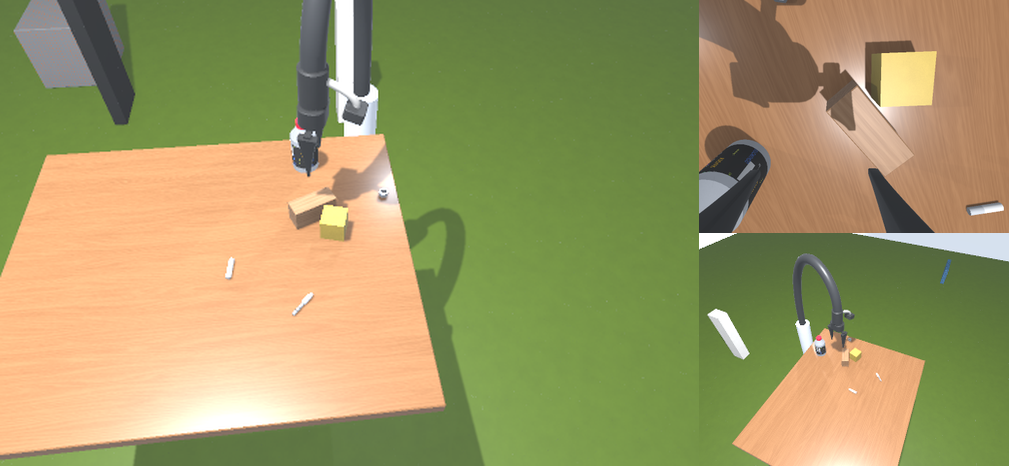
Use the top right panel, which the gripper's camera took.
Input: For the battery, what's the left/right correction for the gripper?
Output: 0.221 m right to line up with the battery.
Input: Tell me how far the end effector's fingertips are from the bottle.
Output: Estimated at 0.089 m.
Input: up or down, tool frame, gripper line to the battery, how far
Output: Move 0.112 m down.
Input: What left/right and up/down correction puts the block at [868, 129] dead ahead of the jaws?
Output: Shift it 0.050 m right and 0.014 m up.
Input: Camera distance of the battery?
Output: Its depth is about 0.285 m.
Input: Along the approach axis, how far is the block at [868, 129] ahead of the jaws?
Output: 0.058 m.
